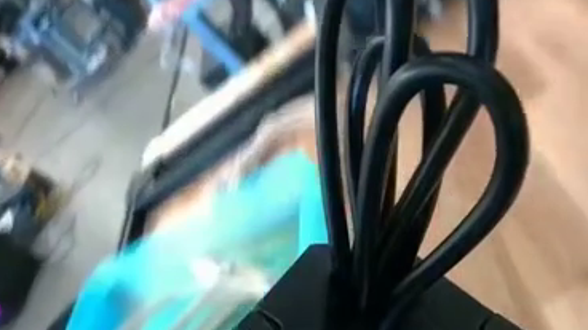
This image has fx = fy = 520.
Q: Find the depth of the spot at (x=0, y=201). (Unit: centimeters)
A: 412.6
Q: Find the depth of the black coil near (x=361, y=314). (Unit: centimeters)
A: 8.6
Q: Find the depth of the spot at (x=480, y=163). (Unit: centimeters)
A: 35.4
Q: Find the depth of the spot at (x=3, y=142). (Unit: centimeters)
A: 500.1
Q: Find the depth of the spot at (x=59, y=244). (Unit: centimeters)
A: 351.3
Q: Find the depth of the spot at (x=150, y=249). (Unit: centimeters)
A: 45.2
